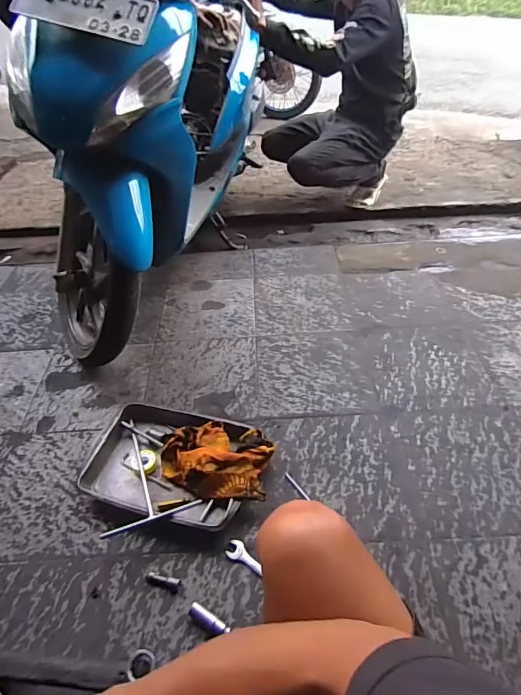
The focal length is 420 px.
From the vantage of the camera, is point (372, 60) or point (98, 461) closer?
point (98, 461)

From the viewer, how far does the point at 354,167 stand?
5.321 ft

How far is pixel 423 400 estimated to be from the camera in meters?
1.042

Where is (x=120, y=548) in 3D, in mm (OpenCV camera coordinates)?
(-272, 392, 834)

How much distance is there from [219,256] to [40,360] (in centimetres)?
69.9

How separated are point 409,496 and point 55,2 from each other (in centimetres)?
120.1

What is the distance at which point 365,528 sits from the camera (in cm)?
83.8

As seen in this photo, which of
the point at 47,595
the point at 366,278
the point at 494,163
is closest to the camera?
the point at 47,595

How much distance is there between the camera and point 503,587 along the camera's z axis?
0.755m

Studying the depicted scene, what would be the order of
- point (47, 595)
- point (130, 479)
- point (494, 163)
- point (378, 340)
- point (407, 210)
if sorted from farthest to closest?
point (494, 163) → point (407, 210) → point (378, 340) → point (130, 479) → point (47, 595)

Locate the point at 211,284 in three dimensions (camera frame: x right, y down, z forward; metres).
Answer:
(-0.165, -0.214, 1.420)

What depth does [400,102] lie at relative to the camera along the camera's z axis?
1.548 metres

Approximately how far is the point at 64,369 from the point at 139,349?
0.692 feet

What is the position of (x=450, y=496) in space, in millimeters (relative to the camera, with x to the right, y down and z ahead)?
(388, 303, 874)

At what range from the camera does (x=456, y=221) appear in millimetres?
1693

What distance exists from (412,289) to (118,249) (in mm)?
882

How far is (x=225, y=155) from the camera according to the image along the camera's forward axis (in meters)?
1.521

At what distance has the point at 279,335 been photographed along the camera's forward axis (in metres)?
1.229

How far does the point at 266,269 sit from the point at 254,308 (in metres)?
0.214

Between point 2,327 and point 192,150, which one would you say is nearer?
point 192,150

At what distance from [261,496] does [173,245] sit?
75.5 cm

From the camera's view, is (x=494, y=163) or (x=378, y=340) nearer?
(x=378, y=340)

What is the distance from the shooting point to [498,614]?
2.380 feet
